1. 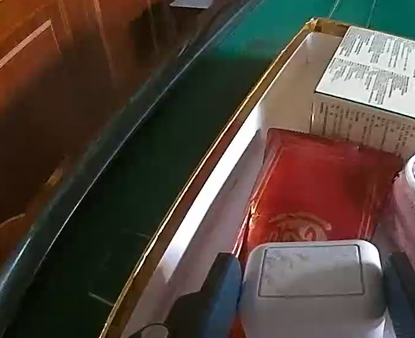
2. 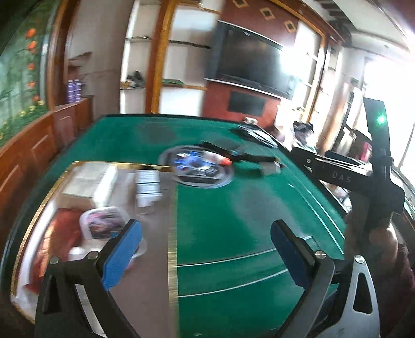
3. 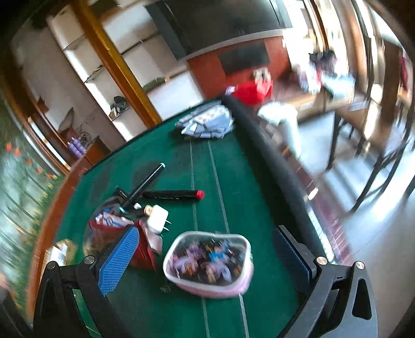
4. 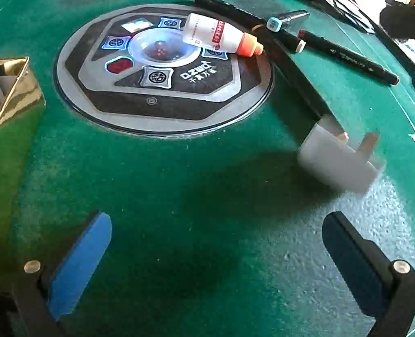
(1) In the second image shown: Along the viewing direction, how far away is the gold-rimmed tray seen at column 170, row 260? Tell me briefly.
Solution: Estimated at 19.0 cm.
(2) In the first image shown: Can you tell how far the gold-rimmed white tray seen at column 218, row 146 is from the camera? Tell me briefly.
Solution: Around 19.7 cm.
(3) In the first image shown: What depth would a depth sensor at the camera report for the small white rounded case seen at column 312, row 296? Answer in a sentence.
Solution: Its depth is about 10.7 cm.
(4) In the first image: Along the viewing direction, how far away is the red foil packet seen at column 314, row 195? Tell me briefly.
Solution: Maybe 18.3 cm.
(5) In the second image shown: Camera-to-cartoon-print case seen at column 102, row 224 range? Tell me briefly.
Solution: Somewhere near 17.4 cm.
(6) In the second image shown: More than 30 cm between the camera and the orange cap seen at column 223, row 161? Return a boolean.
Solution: True
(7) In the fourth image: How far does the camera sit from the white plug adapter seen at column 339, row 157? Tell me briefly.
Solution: 13.5 cm, roughly.
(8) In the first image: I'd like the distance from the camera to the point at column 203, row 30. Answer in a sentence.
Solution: I'd estimate 34.7 cm.
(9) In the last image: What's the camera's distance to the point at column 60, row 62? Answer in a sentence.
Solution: It's roughly 16.9 cm from the lens.
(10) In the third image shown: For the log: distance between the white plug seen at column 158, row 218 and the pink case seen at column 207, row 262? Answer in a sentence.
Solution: The distance is about 10.6 cm.
